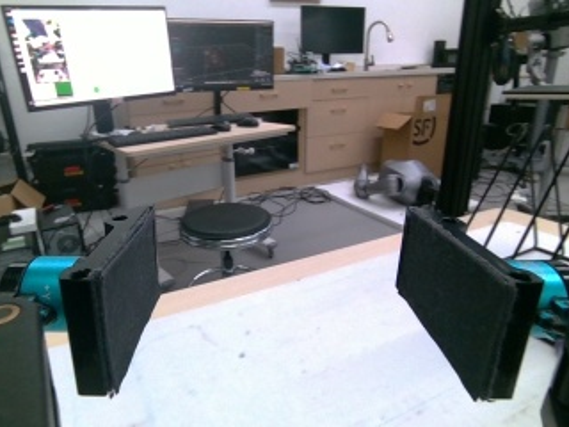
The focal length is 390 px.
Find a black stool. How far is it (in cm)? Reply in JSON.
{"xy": [224, 226], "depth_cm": 124.0}
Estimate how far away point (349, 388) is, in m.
0.31
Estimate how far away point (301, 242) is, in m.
2.12
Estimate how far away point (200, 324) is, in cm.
40.1
